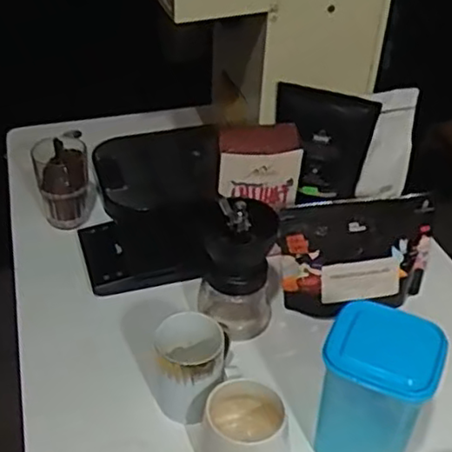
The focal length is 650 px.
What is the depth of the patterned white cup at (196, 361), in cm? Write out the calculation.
Endpoints: (190, 311), (190, 424)
True span ≈ 12.1 cm
Span in pixels = 424 - 311 = 113 px
Depth = focal length * true span / span in pixels = 650 * 12.1 / 113 = 69.6 cm
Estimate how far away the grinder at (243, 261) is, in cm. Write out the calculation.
Endpoints: (241, 198), (236, 341)
True span ≈ 16.9 cm
Span in pixels = sqrt((241 - 236)^2 + (341 - 198)^2) = 143 px
Depth = focal length * true span / span in pixels = 650 * 16.9 / 143 = 76.8 cm
